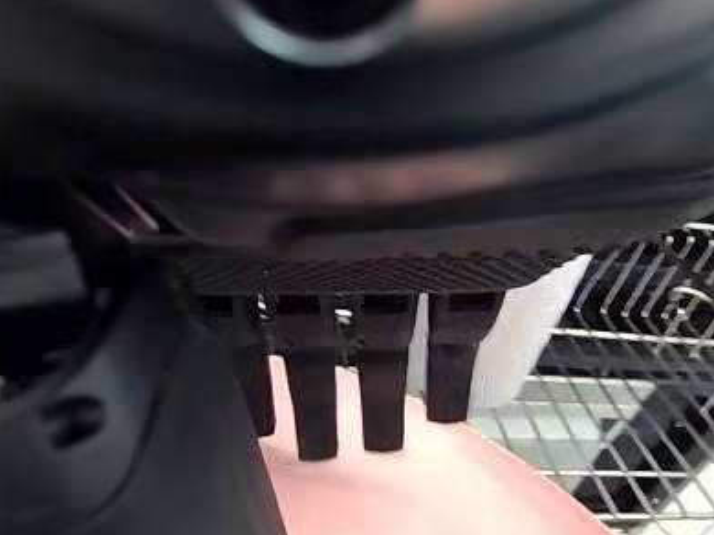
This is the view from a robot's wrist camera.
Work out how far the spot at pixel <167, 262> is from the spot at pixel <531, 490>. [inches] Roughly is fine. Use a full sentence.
The actual distance between the spot at pixel <167, 262> and the spot at pixel <531, 490> is close to 9 inches.
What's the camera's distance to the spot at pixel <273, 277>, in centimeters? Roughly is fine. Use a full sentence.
In this image, the depth of the spot at pixel <273, 277> is roughly 9 centimeters.
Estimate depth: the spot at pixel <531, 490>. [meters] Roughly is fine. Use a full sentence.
Along the camera's viewing axis, the spot at pixel <531, 490> is 0.24 meters out.
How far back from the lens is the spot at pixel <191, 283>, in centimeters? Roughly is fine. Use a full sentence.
The distance between the lens and the spot at pixel <191, 283> is 8 centimeters.
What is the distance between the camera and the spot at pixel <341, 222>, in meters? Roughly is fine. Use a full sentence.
The spot at pixel <341, 222> is at a depth of 0.06 meters.
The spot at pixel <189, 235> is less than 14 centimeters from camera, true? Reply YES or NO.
YES.
